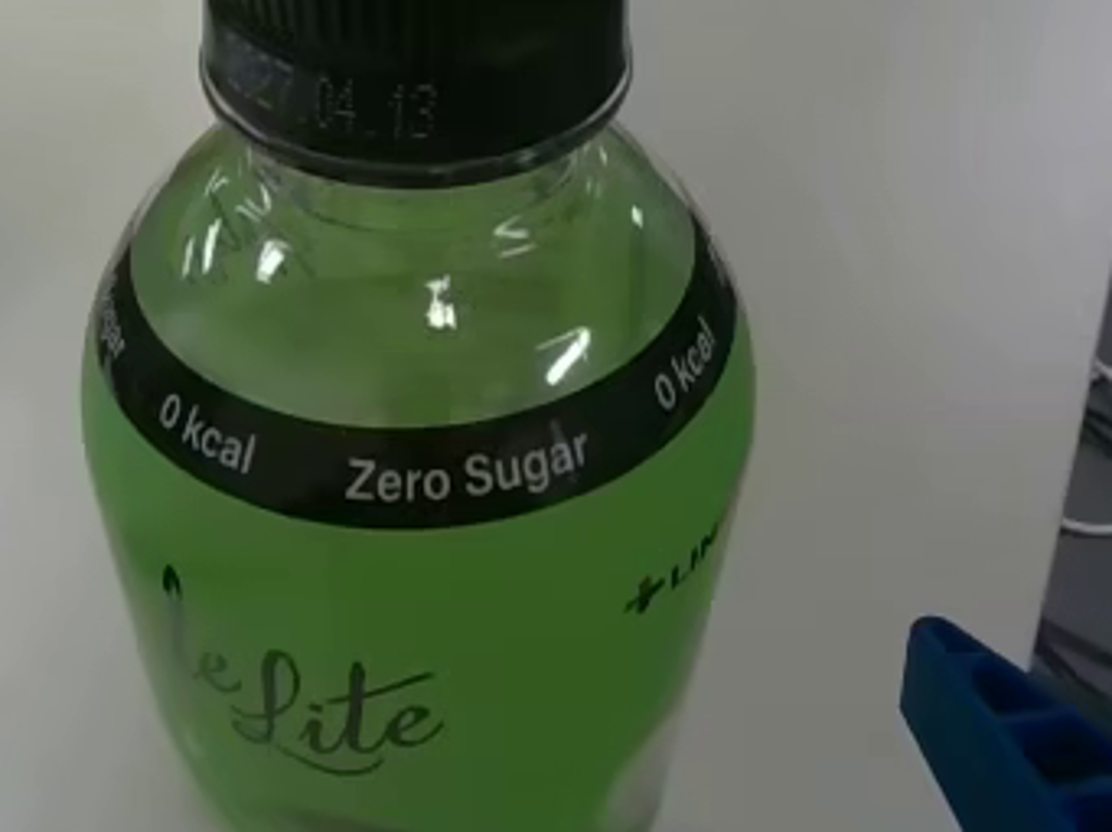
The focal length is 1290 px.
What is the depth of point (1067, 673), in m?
1.102
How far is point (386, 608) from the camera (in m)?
0.098
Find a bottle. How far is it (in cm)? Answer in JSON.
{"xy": [415, 458], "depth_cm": 9.4}
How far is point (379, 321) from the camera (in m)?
0.094
